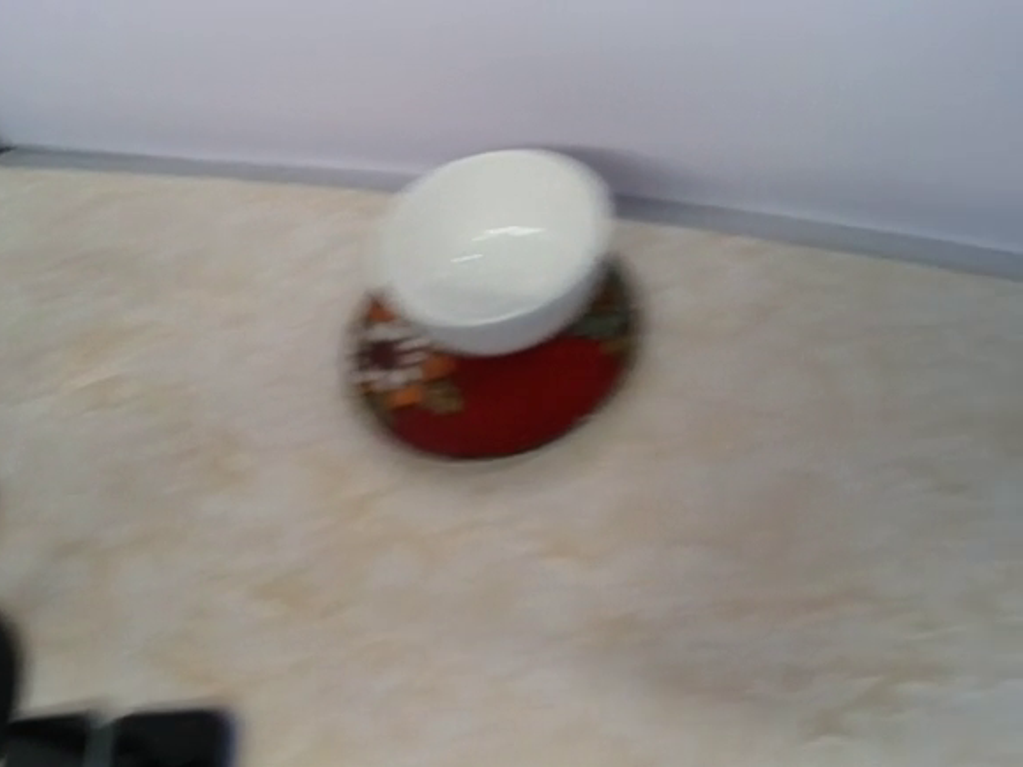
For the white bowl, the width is 4.6 in.
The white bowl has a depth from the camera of 19.2 in.
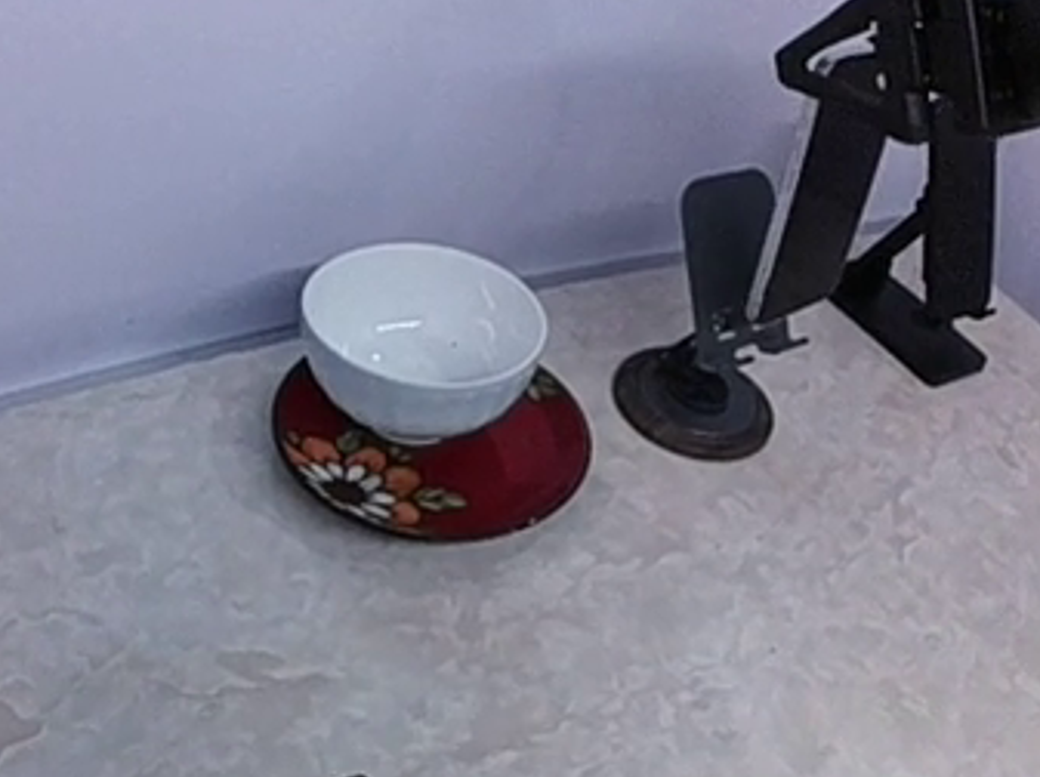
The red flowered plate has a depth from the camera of 21.0 in.
